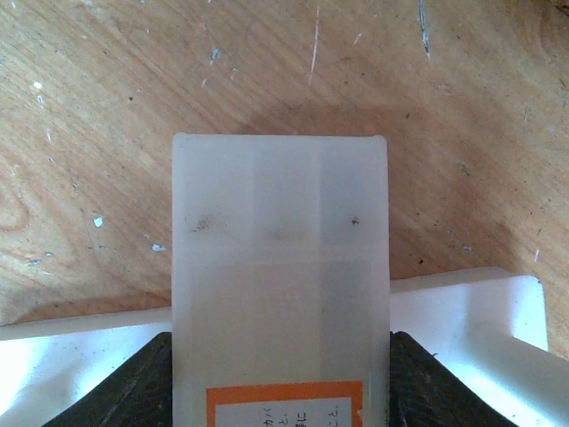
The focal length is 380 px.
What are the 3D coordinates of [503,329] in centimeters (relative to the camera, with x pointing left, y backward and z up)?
(-6.3, -10.9, -3.3)

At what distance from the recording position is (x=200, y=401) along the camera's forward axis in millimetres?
78

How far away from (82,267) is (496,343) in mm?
116

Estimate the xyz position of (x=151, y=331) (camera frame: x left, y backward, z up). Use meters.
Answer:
(0.034, -0.097, -0.030)

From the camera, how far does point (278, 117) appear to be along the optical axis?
0.12 m

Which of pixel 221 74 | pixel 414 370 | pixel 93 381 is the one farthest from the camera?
pixel 221 74

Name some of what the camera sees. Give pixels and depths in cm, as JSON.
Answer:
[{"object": "translucent white block", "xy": [280, 271], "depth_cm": 8.1}]

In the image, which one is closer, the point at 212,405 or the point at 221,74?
the point at 212,405

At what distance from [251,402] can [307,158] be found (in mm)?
53

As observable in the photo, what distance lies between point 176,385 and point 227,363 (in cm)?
1.1

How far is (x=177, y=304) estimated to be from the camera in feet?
0.26

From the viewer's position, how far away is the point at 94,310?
110mm

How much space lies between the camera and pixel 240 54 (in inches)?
4.56

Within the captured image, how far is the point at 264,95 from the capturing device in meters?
0.12

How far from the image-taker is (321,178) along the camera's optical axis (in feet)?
0.27

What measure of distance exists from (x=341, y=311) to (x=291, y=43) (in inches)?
3.24

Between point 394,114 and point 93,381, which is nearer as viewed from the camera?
point 93,381

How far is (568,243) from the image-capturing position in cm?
12.8
